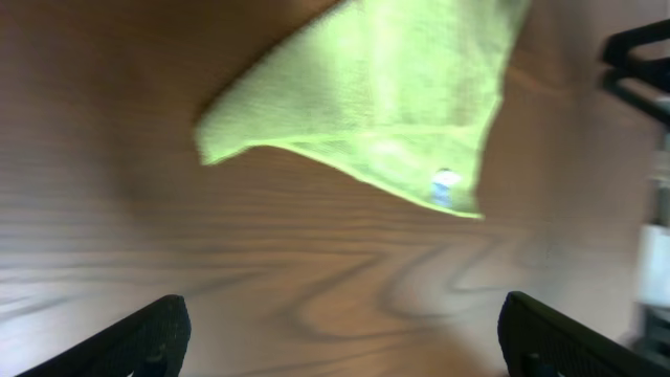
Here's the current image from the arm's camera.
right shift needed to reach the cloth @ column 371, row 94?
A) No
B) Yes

B

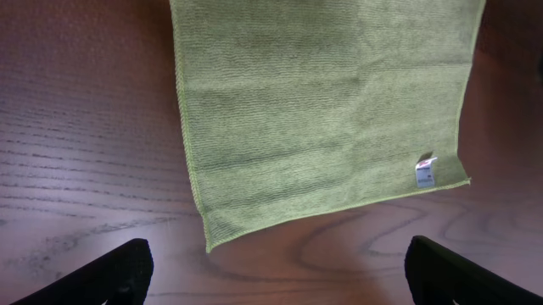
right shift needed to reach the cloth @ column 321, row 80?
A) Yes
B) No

A

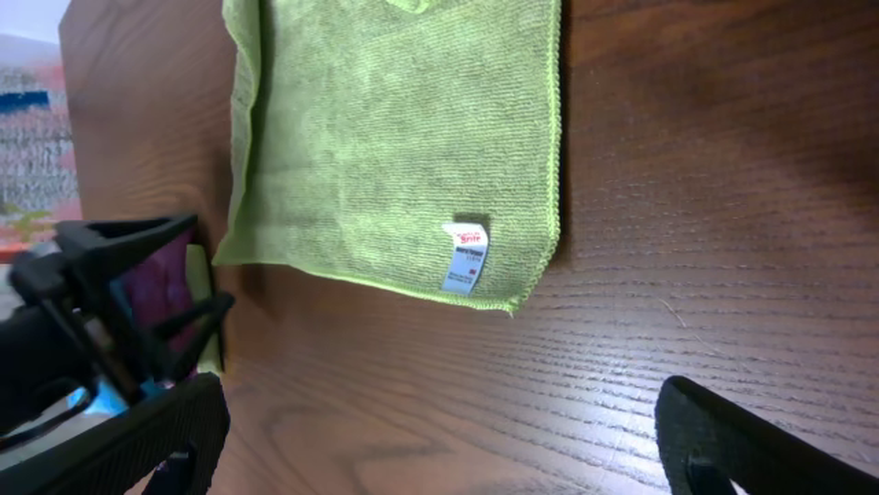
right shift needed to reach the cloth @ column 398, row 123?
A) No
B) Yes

A

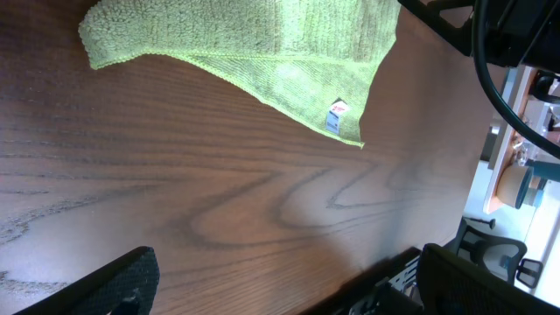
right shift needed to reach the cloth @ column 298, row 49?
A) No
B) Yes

B

